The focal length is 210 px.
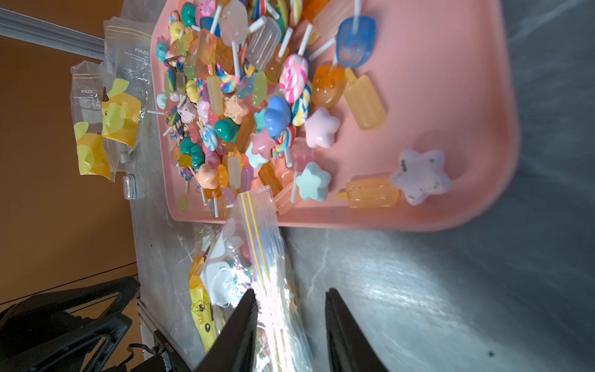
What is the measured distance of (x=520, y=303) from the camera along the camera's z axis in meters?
0.08

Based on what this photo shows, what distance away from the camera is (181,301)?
372mm

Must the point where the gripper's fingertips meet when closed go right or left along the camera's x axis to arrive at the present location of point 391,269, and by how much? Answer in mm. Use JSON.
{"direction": "right", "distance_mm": 57}

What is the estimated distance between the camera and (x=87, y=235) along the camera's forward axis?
0.57 metres

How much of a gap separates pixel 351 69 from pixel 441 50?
43 millimetres

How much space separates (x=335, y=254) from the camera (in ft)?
0.47

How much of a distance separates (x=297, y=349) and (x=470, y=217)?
14.3 centimetres

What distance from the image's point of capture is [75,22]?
0.56m

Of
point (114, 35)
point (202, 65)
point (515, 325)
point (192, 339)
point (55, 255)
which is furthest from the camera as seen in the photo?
point (55, 255)

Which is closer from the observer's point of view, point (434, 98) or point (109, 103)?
point (434, 98)

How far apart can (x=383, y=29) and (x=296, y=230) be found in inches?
5.21

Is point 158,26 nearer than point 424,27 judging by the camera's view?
No

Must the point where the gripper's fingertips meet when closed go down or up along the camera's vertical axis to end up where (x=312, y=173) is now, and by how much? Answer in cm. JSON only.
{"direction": "up", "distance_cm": 5.5}

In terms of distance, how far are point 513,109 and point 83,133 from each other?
1.940 feet

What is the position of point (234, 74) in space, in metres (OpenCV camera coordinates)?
(-0.040, -0.071, 0.149)

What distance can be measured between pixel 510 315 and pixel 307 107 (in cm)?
13.3

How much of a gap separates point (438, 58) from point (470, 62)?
0.48 inches

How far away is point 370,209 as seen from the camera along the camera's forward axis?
4.57 inches

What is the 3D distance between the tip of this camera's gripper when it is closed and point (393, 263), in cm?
6.2

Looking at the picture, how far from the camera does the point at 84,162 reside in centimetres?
41.0

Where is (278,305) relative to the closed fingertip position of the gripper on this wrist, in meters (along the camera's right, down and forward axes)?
(-0.009, 0.032, 0.053)

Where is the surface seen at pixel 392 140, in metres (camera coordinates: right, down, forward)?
(0.053, -0.020, 0.109)

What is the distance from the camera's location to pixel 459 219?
0.08m

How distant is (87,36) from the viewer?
60.1 cm

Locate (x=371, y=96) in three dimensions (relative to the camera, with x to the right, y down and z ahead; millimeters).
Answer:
(44, -43, 113)

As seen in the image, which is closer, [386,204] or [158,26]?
[386,204]

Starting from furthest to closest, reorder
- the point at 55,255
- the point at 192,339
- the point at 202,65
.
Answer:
the point at 55,255 > the point at 192,339 > the point at 202,65
